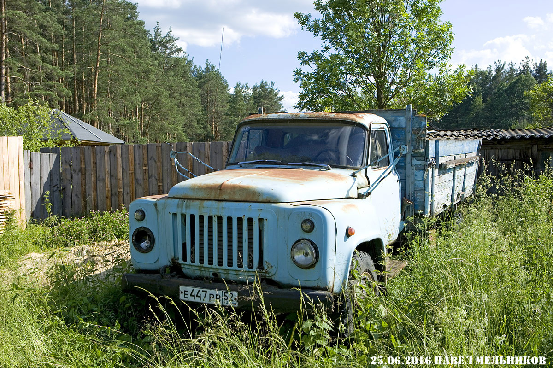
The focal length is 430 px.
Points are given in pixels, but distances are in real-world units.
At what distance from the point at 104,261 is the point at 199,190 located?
6.40 feet

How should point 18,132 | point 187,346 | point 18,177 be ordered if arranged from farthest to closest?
point 18,132, point 18,177, point 187,346

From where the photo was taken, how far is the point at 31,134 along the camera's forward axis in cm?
1205

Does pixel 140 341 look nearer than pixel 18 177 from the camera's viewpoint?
Yes

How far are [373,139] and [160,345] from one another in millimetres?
3108

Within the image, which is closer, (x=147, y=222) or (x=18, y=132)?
(x=147, y=222)

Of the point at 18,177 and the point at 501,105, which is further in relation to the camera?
the point at 501,105

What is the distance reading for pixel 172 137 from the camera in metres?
49.4

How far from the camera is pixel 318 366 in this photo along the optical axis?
2975 millimetres

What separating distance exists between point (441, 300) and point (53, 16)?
33.6m

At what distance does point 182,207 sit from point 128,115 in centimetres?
4240

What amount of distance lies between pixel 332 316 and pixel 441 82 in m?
11.0

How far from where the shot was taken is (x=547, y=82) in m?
32.9

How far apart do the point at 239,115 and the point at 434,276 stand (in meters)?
51.6

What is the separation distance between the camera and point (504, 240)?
167 inches

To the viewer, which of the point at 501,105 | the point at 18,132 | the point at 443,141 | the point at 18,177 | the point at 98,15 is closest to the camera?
the point at 443,141

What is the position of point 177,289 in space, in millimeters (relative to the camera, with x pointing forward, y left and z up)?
(3686, 849, -902)

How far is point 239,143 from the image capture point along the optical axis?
207 inches

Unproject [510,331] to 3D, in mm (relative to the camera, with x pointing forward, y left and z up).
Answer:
(3135, -1701, -1076)

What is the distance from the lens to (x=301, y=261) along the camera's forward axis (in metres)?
3.42

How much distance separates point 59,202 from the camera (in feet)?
35.5

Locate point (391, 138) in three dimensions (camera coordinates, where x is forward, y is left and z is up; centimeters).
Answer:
(582, -155, 61)

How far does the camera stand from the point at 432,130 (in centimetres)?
1814
